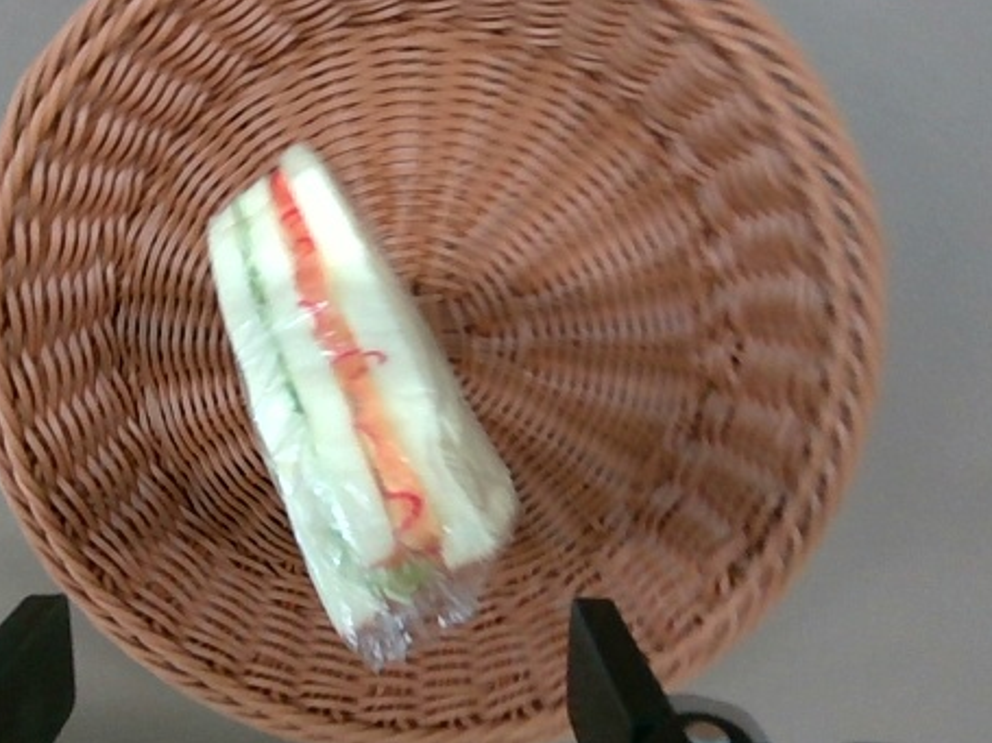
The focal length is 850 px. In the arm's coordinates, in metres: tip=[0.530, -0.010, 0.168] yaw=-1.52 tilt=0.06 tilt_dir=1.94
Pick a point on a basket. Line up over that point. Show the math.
Basket: at (598, 164)
Going straight down, the gripper lands at: (350, 514)
Gap right in the picture ≈ 0.079 m
Gap up in the picture ≈ 0.087 m
Picture right, in the arm's axes = (cos(yaw), sin(yaw)) = (cos(-1.52), sin(-1.52)) = (0.051, -0.999)
Picture up, in the arm's axes = (-sin(yaw), cos(yaw)) = (0.999, 0.051)
Move = gap right * picture right + gap up * picture up = 0.079 * (0.051, -0.999) + 0.087 * (0.999, 0.051) = (0.091, -0.074) m
Target = tip + move = (0.530, -0.010) + (0.091, -0.074) = (0.621, -0.084) m
Length of the move = sqrt(0.091^2 + (-0.074)^2) = 0.117 m
Lined up already (within 0.02 m)? 0.117 >= 0.02, so no
